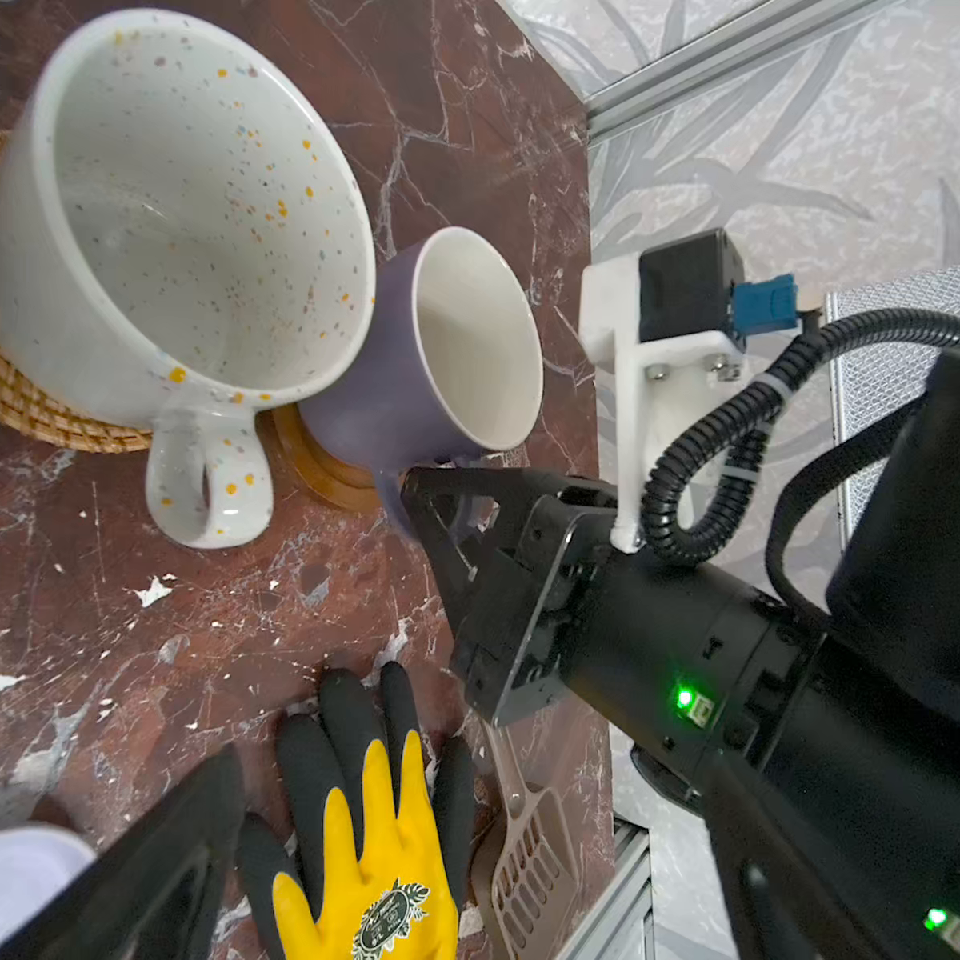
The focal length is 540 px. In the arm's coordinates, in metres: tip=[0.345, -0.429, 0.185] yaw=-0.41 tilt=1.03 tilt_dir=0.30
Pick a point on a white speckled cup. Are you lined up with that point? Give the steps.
White speckled cup: pixel (173, 242)
Where the gripper would land if it went straight down: (99, 667)
Offset right in the image ≈ 0.008 m
Offset up in the image ≈ 0.153 m
Image right, in the arm's axes = (cos(yaw), sin(yaw)) = (cos(-0.41), sin(-0.41)) = (0.917, -0.399)
Image up, in the arm's axes = (-sin(yaw), cos(yaw)) = (0.399, 0.917)
Move = offset right * image right + offset up * image up = 0.008 * (0.917, -0.399) + 0.153 * (0.399, 0.917) = (0.068, 0.137) m
New position = tip + move = (0.345, -0.429) + (0.068, 0.137) = (0.413, -0.292) m
Distance to move = sqrt(0.068^2 + 0.137^2) = 0.153 m
Lined up (within 0.02 m)? 0.153 >= 0.02, so no
